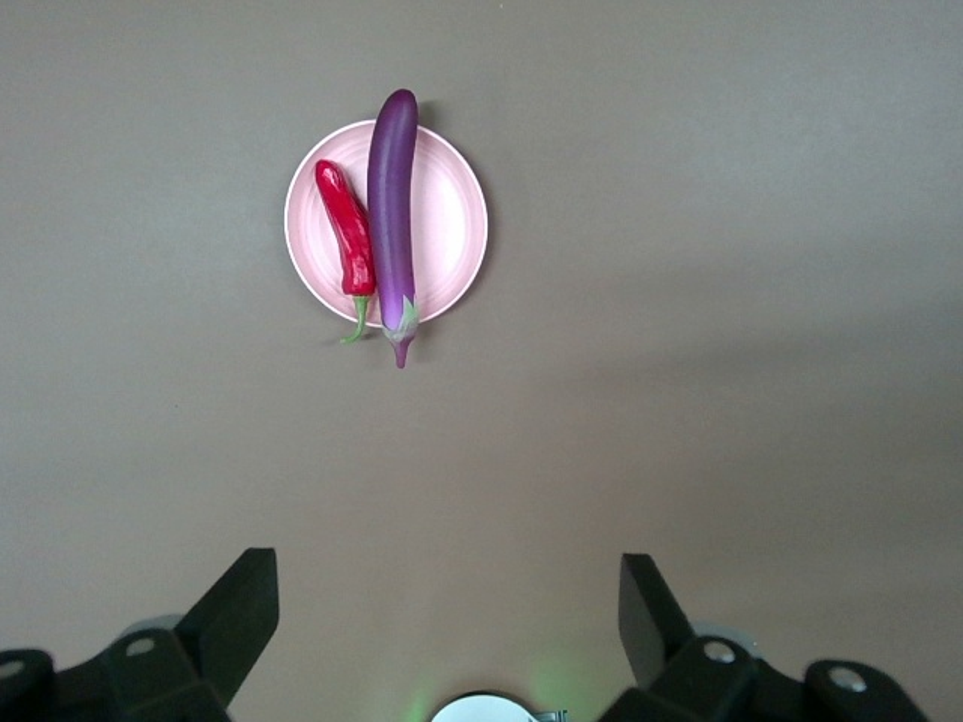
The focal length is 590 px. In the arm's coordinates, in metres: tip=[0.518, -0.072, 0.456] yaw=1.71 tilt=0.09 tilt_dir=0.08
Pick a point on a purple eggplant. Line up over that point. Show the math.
Purple eggplant: pixel (396, 127)
Going straight down, the gripper lands at: (478, 348)
Offset right in the picture: about -0.066 m
Offset up in the picture: about 0.207 m
Picture right, in the arm's axes = (cos(yaw), sin(yaw)) = (cos(1.71), sin(1.71)) = (-0.139, 0.990)
Picture up, in the arm's axes = (-sin(yaw), cos(yaw)) = (-0.990, -0.139)
Move = offset right * picture right + offset up * picture up = -0.066 * (-0.139, 0.990) + 0.207 * (-0.990, -0.139) = (-0.196, -0.094) m
Goal = tip + move = (0.518, -0.072) + (-0.196, -0.094) = (0.322, -0.166) m
Length of the move = sqrt((-0.196)^2 + (-0.094)^2) = 0.217 m
Lined up to begin with (within 0.02 m)? 0.217 >= 0.02, so no
